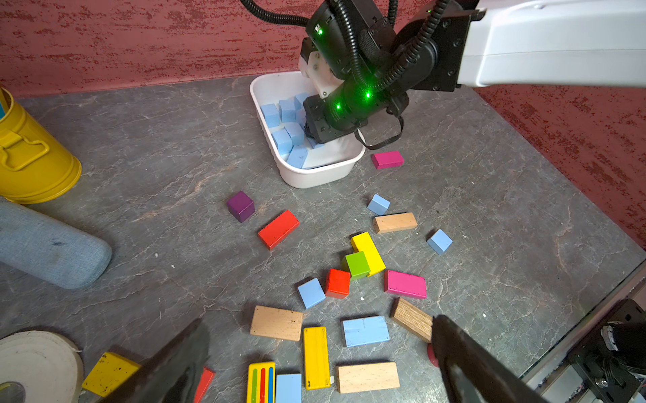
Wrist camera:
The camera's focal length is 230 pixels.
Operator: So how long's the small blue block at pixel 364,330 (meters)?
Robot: 0.059 meters
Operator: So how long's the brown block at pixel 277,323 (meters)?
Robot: 0.059 meters
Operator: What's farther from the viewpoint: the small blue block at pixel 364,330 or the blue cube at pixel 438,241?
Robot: the blue cube
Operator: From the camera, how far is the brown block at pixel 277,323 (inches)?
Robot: 10.8 inches
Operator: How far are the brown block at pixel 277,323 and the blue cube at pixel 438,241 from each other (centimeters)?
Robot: 28.8 centimeters
